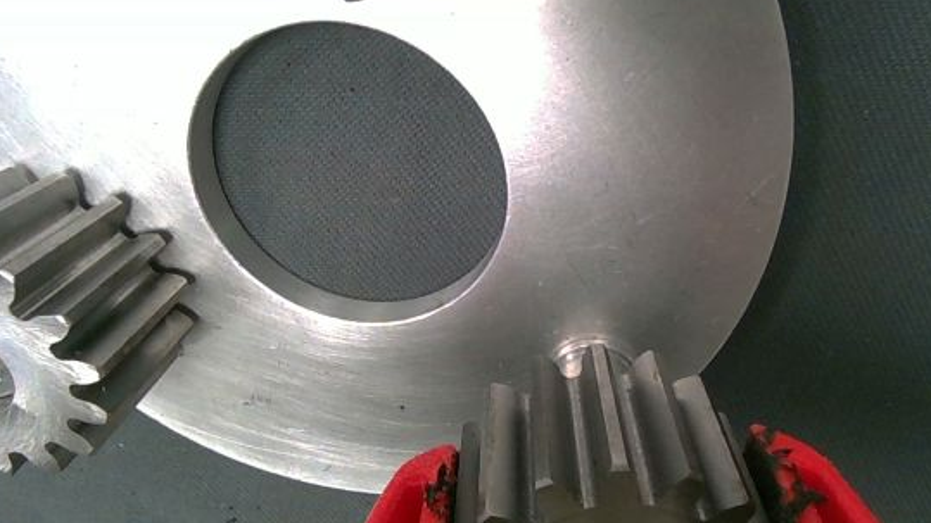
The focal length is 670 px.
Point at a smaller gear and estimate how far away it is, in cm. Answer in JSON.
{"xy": [87, 323], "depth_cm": 9.5}
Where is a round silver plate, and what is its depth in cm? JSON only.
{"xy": [610, 30], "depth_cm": 9.2}
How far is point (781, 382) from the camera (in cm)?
12.3
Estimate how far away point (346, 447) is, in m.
0.13
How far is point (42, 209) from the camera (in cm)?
9.8
